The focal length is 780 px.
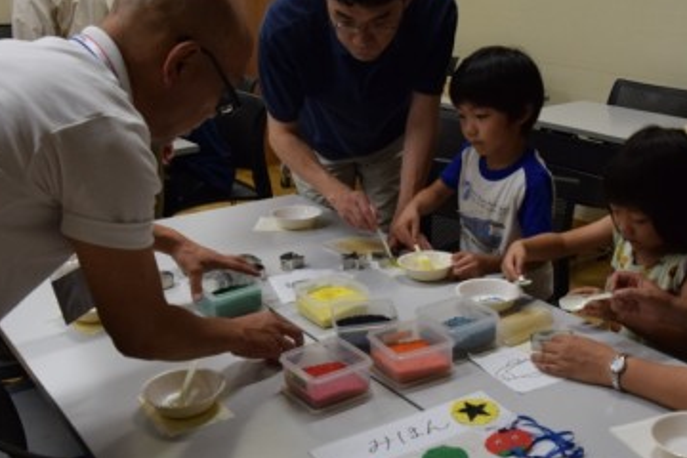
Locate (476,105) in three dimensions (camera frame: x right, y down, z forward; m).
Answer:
(0.37, -0.34, 2.15)

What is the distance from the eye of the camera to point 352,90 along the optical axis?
2494mm

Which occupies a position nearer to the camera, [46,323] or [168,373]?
[168,373]

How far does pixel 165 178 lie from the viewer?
3.63 meters

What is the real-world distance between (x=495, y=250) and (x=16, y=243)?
1.38 m

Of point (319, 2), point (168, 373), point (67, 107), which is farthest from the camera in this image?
point (319, 2)

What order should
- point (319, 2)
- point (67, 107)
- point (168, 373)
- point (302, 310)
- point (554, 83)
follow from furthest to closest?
point (554, 83) > point (319, 2) > point (302, 310) > point (168, 373) > point (67, 107)

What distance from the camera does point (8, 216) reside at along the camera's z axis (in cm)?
117

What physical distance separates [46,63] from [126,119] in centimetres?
14

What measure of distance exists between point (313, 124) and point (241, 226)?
0.50 m

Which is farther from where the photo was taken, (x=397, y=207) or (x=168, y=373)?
(x=397, y=207)

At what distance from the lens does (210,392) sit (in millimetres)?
1425

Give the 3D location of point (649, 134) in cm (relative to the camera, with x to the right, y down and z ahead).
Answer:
(69, -21, 172)

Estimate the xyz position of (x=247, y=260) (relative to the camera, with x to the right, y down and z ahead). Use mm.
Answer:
(-242, 82, 2018)

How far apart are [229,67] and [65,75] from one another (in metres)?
0.28

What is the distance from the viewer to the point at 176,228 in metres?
2.42

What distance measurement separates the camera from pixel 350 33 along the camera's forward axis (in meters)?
2.13

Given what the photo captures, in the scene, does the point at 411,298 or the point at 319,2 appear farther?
the point at 319,2

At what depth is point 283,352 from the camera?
59.8 inches

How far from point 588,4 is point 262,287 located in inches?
123

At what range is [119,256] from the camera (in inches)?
47.3

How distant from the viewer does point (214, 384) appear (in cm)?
144
